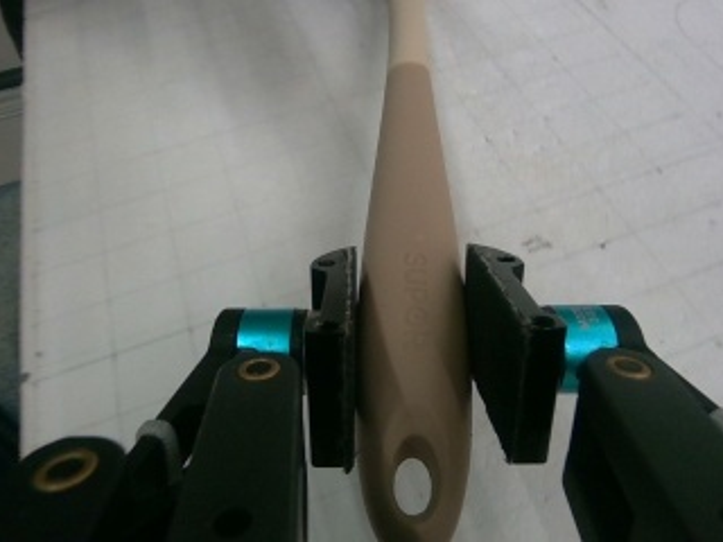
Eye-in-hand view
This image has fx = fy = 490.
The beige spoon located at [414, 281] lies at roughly 8.8 centimeters from the camera.
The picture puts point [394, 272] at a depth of 9.0 centimeters.
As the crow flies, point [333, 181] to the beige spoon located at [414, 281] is 9.8 centimeters.
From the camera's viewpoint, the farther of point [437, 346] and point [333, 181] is point [333, 181].
